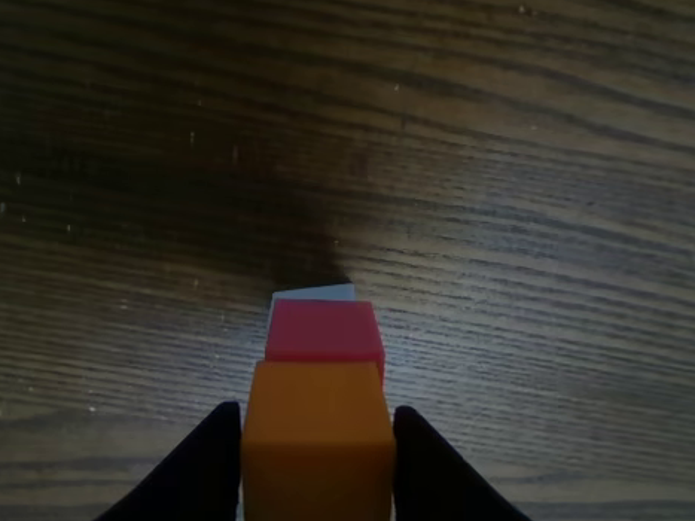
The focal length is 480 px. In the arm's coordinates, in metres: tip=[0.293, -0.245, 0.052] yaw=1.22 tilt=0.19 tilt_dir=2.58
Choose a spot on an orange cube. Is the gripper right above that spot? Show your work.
Orange cube: pixel (317, 442)
Going straight down, the gripper lands at: (311, 433)
Gap right in the image ≈ 0.000 m
Gap up in the image ≈ 0.011 m
Image right, in the arm's axes = (cos(yaw), sin(yaw)) = (cos(1.22), sin(1.22)) = (0.344, 0.939)
Image up, in the arm's axes = (-sin(yaw), cos(yaw)) = (-0.939, 0.344)
Move = gap right * image right + gap up * image up = 0.000 * (0.344, 0.939) + 0.011 * (-0.939, 0.344) = (-0.010, 0.004) m
Goal = tip + move = (0.293, -0.245) + (-0.010, 0.004) = (0.283, -0.241) m
Length of the move = sqrt((-0.010)^2 + 0.004^2) = 0.011 m
Lined up (within 0.02 m)? 0.011 < 0.02, so yes
